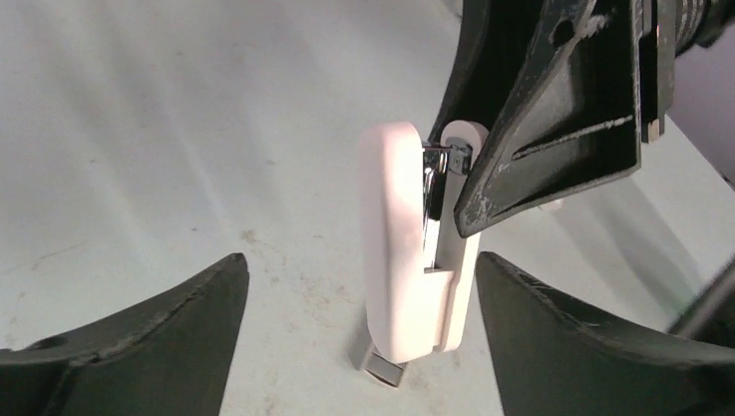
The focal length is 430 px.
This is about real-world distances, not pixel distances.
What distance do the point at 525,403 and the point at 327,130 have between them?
33.1 centimetres

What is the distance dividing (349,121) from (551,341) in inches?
13.82

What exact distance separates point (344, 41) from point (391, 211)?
1.175ft

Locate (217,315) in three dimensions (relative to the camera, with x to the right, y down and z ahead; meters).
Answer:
(-0.041, 0.029, 0.117)

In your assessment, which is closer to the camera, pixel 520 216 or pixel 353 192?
pixel 353 192

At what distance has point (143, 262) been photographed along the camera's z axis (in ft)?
0.99

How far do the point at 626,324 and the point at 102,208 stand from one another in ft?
1.09

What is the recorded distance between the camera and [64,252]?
0.943 ft

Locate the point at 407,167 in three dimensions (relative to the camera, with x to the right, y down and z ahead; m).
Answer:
(0.015, -0.015, 0.156)

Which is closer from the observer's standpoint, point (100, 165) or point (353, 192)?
point (100, 165)

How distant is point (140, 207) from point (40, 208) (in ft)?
0.20

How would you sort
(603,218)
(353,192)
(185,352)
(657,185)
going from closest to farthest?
(185,352) < (353,192) < (603,218) < (657,185)

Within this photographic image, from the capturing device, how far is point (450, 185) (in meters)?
0.17

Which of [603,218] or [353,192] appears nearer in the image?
[353,192]

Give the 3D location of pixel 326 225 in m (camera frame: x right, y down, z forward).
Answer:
(-0.034, 0.015, 0.360)

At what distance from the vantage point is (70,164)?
314 millimetres

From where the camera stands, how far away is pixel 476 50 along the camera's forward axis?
188mm

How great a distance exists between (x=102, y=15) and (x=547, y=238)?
0.47 metres

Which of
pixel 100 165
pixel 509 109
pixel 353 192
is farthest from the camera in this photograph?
pixel 353 192

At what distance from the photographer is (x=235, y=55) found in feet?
1.34

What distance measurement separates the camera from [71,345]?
72 mm

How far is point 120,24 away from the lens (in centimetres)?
38.3

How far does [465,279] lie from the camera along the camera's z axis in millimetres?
182
